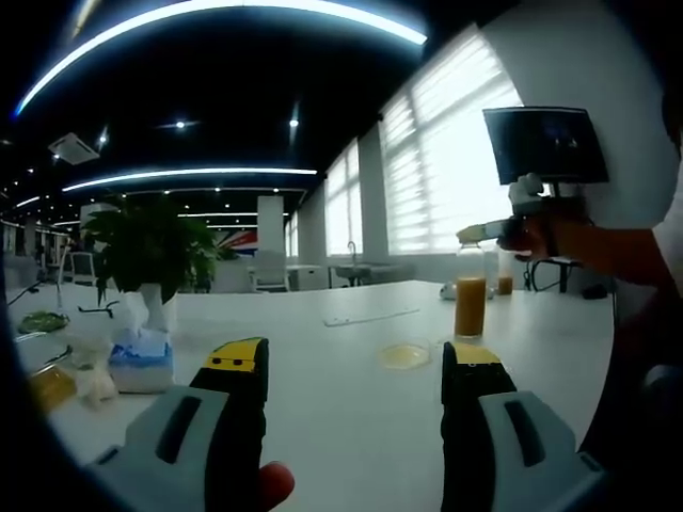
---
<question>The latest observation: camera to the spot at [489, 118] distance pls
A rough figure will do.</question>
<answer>0.8 meters</answer>
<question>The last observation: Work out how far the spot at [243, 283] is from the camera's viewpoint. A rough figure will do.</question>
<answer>2.6 meters</answer>
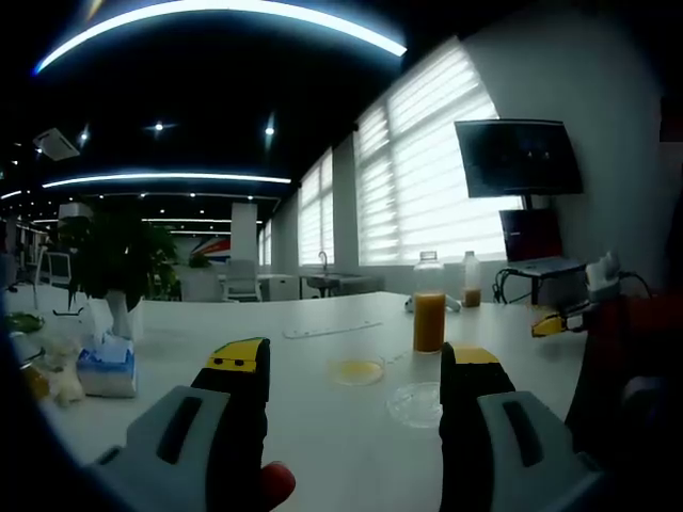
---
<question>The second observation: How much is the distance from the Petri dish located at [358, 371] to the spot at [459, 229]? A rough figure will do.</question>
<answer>1.3 meters</answer>
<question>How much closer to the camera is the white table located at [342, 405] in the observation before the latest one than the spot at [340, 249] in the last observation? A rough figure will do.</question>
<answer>2.6 meters</answer>
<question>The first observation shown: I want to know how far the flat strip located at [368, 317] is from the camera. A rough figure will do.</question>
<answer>0.7 meters</answer>
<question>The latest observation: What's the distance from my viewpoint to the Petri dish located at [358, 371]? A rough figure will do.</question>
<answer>0.4 meters</answer>
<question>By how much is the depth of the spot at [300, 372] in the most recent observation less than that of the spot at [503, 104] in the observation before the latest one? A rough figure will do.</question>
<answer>0.7 meters</answer>
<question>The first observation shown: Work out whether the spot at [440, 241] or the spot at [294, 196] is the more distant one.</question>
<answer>the spot at [294, 196]</answer>
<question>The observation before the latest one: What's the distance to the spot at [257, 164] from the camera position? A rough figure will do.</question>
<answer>3.8 meters</answer>
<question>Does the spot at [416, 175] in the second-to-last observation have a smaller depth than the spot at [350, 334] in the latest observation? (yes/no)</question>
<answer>no</answer>
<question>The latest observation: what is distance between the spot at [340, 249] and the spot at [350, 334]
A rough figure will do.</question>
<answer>2.3 meters</answer>
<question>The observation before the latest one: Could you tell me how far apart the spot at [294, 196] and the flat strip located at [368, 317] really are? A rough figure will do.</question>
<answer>5.1 meters</answer>
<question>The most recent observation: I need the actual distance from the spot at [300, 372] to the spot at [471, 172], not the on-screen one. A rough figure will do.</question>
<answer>1.0 meters</answer>
